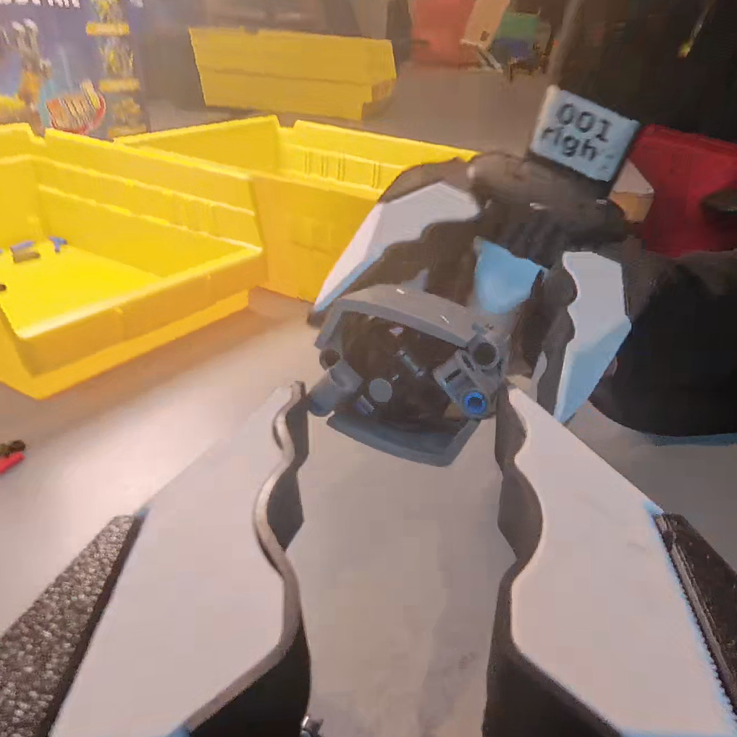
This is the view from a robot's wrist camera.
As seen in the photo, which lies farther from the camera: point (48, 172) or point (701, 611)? point (48, 172)
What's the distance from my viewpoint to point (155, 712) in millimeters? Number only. 62
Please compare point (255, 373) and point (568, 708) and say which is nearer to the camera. point (568, 708)
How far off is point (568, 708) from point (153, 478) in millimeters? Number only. 296
